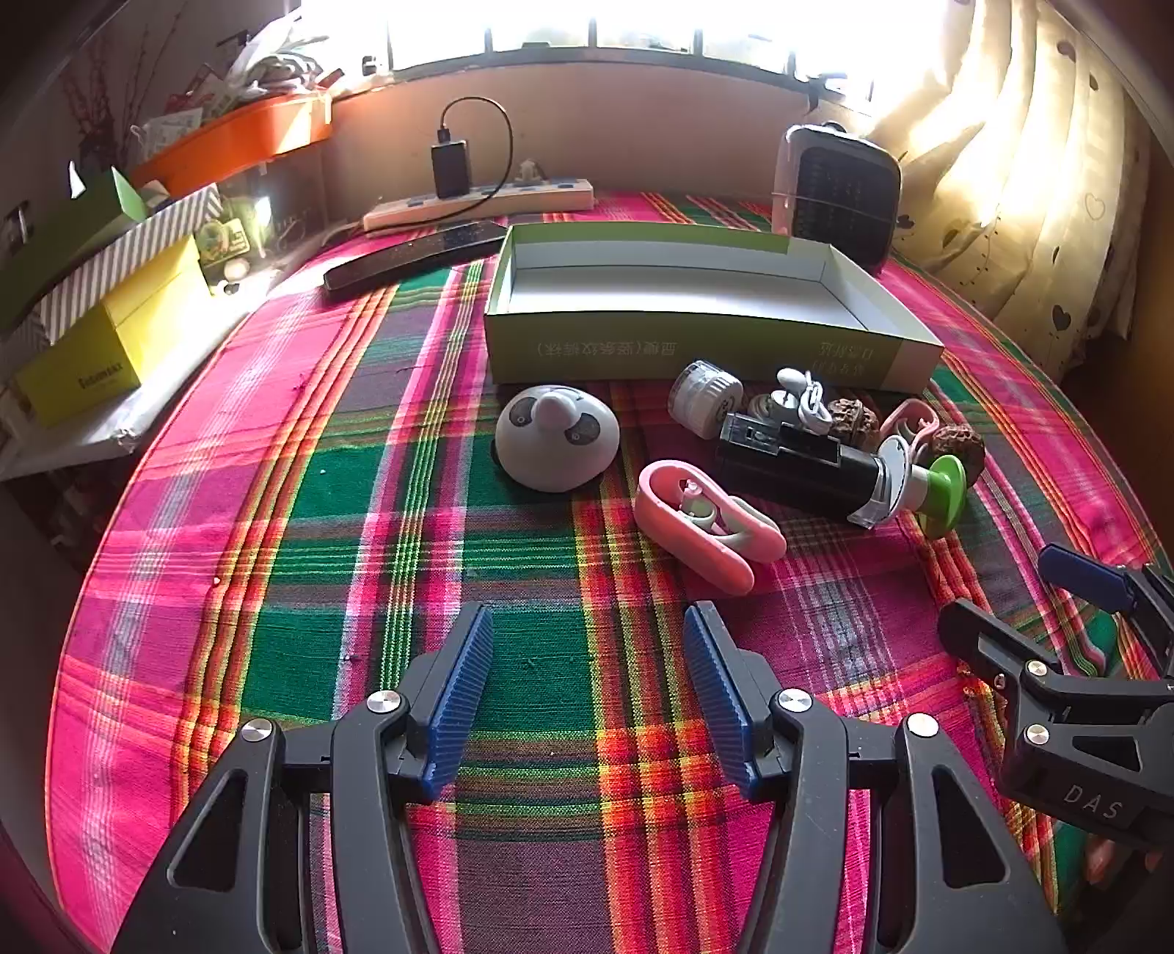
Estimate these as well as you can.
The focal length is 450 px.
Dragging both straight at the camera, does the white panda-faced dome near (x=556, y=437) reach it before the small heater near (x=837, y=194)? yes
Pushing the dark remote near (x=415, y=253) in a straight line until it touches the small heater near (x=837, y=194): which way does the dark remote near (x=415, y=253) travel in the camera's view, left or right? right
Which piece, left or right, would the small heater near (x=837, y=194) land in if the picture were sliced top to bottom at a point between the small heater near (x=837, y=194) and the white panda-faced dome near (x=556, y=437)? right
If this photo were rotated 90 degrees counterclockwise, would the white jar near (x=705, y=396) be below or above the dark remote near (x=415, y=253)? above
